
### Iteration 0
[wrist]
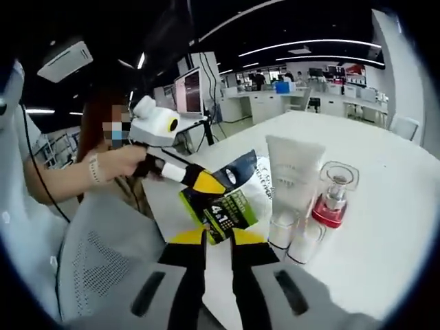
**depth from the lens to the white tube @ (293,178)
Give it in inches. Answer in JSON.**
{"value_in": 5.0}

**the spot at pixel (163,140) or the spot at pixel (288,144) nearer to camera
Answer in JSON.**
{"value": "spot at pixel (288,144)"}

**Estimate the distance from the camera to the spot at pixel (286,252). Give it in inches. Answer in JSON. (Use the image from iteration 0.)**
{"value_in": 4.9}


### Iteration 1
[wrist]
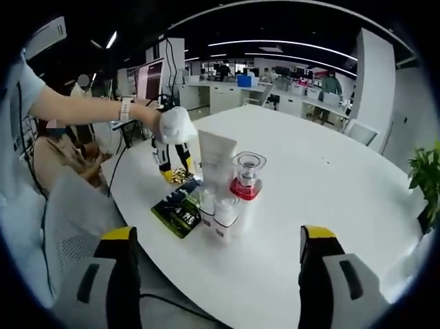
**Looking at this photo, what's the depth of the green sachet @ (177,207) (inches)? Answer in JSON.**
{"value_in": 12.1}

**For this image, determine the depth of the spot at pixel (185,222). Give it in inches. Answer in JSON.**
{"value_in": 10.9}

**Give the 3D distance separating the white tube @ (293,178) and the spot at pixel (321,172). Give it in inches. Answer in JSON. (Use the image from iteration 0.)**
{"value_in": 1.1}


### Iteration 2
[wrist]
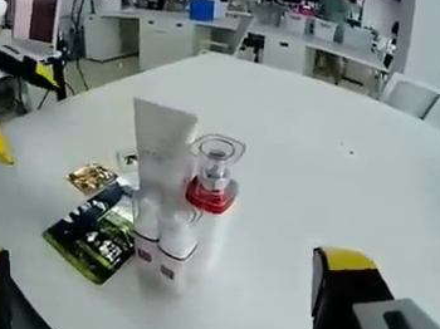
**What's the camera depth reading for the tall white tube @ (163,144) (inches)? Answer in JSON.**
{"value_in": 8.3}

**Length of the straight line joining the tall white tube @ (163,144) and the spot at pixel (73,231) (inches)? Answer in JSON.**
{"value_in": 7.6}


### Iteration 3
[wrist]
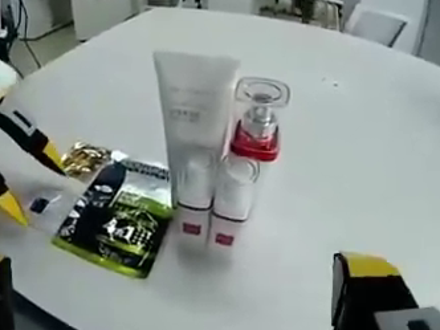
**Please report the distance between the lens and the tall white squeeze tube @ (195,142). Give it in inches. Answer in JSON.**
{"value_in": 8.4}


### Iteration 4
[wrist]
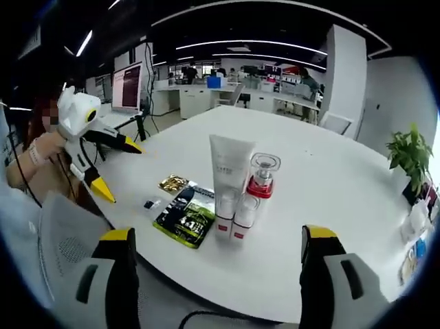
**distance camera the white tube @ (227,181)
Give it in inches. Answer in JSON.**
{"value_in": 8.2}

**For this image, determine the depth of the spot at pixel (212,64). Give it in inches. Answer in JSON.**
{"value_in": 175.2}

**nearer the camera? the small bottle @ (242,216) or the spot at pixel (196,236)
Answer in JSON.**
{"value": "small bottle @ (242,216)"}

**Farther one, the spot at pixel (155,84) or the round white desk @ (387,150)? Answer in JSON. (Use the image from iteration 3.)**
{"value": "spot at pixel (155,84)"}


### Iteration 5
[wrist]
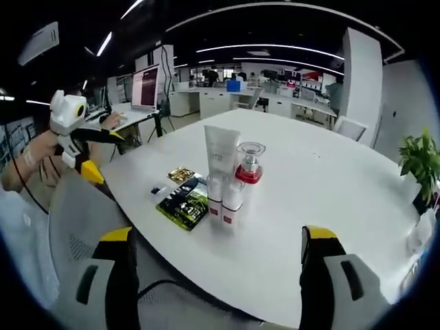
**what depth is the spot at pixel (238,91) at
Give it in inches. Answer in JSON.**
{"value_in": 108.3}

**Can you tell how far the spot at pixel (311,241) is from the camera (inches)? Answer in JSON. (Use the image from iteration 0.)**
{"value_in": 3.8}

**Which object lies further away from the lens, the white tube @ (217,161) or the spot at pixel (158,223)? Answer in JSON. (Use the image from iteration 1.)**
{"value": "spot at pixel (158,223)"}

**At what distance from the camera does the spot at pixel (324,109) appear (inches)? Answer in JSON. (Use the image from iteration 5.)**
{"value_in": 76.5}

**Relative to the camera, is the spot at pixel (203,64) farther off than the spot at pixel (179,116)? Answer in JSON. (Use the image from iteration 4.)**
{"value": true}

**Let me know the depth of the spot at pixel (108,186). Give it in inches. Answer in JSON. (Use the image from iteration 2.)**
{"value_in": 15.0}

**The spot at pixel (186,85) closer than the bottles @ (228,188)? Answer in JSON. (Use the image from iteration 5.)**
{"value": false}

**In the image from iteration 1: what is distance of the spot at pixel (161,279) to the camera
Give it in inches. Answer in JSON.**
{"value_in": 7.1}

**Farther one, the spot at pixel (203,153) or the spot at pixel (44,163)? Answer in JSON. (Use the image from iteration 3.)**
{"value": "spot at pixel (44,163)"}

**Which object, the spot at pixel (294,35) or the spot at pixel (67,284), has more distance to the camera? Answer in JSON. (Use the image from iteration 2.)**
{"value": "spot at pixel (294,35)"}

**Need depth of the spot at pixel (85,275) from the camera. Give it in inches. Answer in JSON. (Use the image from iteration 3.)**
{"value_in": 9.3}

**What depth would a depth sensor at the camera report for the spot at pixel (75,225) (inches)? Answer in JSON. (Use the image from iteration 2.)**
{"value_in": 12.0}

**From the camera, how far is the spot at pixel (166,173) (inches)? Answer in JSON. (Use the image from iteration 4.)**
{"value_in": 16.4}

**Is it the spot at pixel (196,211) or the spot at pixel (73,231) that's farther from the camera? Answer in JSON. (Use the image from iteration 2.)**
{"value": "spot at pixel (73,231)"}

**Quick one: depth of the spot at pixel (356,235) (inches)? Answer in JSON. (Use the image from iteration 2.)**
{"value_in": 14.2}

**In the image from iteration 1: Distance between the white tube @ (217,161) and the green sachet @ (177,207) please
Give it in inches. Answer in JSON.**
{"value_in": 6.9}

